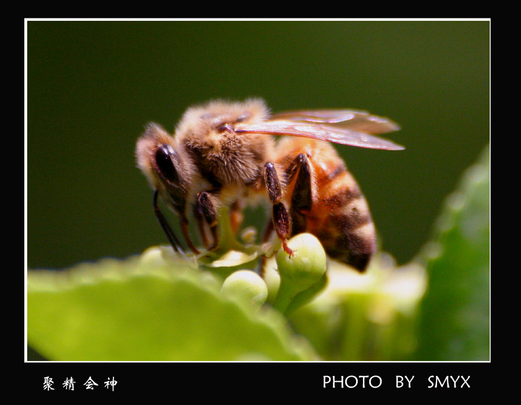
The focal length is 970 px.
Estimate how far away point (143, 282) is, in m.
0.040
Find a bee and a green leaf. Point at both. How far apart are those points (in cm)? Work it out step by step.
Bee: pixel (265, 173), depth ≈ 5.3 cm
Green leaf: pixel (150, 316), depth ≈ 4.0 cm
Gap across the image ≈ 0.8 cm
Depth gap = 5.3 - 4.0 = 1.3 cm
Total distance = sqrt(gap across the image^2 + depth gap^2) = sqrt(0.8^2 + 1.3^2) = 1.5 cm
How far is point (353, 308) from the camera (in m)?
0.053
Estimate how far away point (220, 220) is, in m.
0.052
